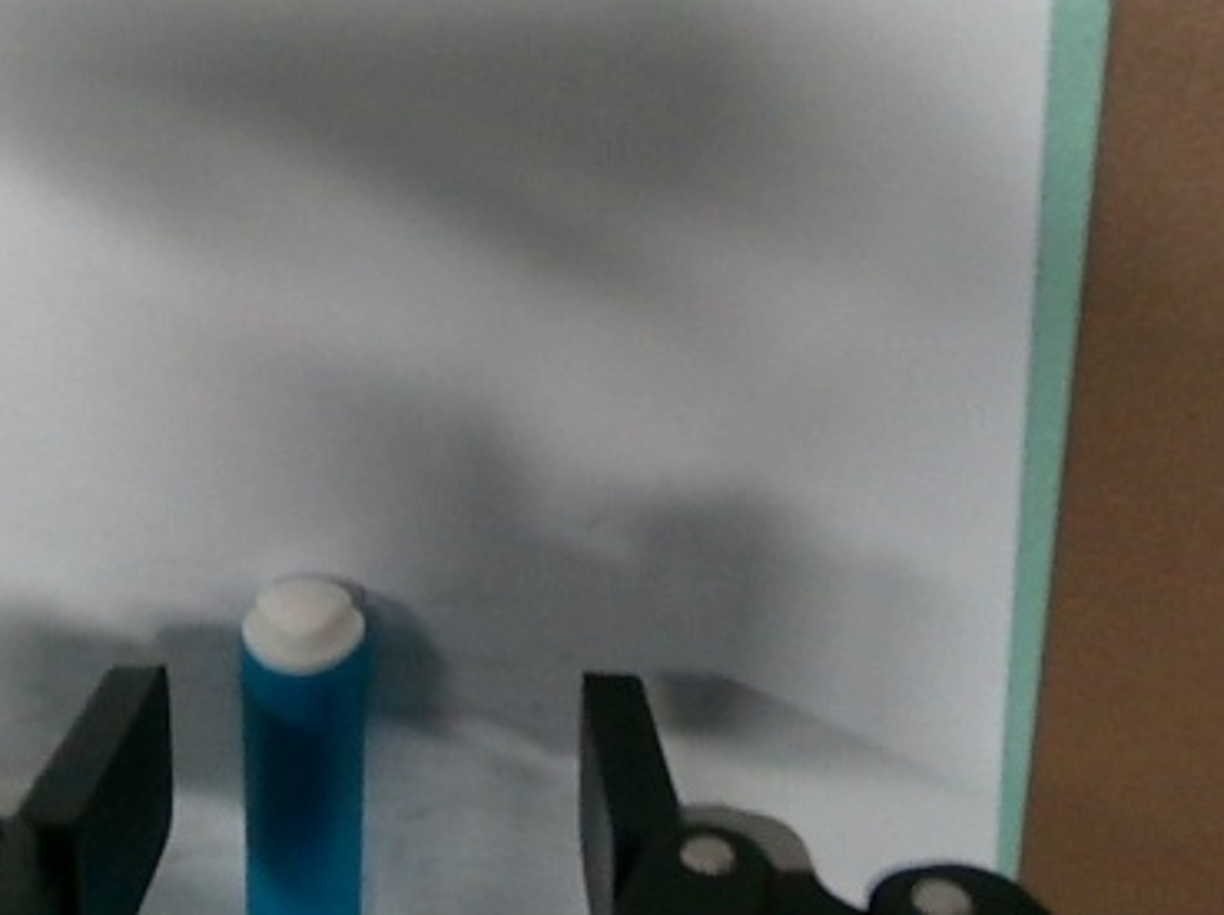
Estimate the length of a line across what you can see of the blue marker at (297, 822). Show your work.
Real size: about 1.5 cm
Edges: (247, 822), (363, 822)
Size in pixels = 363 - 247 = 116 px
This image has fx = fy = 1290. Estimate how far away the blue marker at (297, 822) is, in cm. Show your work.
Distance = focal length * real size / size in pixels = 1290 * 1.5 / 116 = 16.7 cm
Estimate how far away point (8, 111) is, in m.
0.149
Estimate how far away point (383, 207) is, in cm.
15.1
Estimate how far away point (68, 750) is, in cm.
13.5
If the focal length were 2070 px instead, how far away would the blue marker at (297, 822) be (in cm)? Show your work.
Distance = focal length * real size / size in pixels = 2070 * 1.5 / 116 = 26.8 cm
